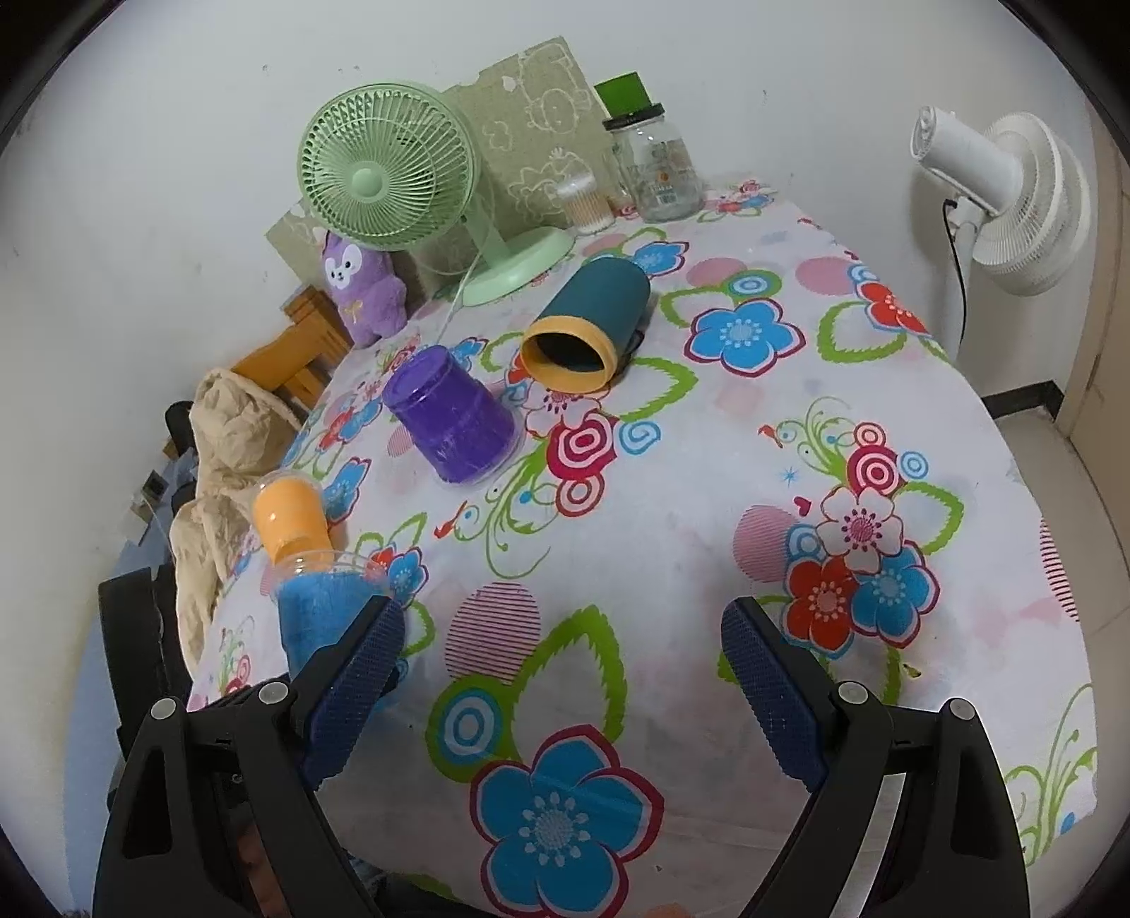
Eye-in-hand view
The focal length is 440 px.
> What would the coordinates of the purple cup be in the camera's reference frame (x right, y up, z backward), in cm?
[-6.2, 3.3, -26.1]
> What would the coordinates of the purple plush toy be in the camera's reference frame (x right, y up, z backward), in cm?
[-29.6, 28.7, -57.1]
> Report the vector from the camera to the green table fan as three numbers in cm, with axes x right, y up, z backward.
[-17.3, 32.0, -32.9]
